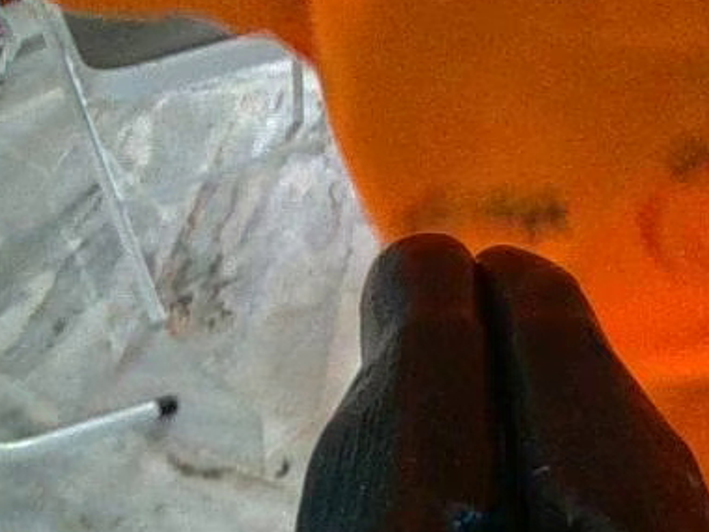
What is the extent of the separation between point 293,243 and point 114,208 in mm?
285

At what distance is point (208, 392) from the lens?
1055 millimetres

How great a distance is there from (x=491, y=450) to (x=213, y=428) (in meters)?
0.987

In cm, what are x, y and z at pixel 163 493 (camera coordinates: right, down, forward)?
(-23.0, 27.6, 95.5)

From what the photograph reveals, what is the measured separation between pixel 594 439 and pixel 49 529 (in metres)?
1.001

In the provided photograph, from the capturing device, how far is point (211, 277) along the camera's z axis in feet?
3.976

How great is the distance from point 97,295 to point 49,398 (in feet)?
0.624

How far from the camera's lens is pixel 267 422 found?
3.319 ft

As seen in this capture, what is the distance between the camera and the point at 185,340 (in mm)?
1124

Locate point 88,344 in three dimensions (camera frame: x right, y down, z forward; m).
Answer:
(-0.382, 0.112, 1.137)

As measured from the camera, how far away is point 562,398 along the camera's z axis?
0.217 feet

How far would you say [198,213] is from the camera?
1.330 metres

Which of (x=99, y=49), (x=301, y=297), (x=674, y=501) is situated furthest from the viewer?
(x=301, y=297)

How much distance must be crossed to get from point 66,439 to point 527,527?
3.160 ft

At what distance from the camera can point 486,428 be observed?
0.216ft

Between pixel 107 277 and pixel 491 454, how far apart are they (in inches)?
48.67

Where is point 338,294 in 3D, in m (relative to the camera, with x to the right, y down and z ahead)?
(-0.022, 0.041, 1.164)

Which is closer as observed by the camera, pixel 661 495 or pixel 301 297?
pixel 661 495

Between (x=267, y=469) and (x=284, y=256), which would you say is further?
(x=284, y=256)

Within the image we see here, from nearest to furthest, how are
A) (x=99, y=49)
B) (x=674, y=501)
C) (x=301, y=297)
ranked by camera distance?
1. (x=674, y=501)
2. (x=99, y=49)
3. (x=301, y=297)

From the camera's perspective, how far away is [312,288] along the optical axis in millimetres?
1175

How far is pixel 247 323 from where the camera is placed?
44.75 inches

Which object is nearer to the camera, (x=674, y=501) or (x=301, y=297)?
(x=674, y=501)
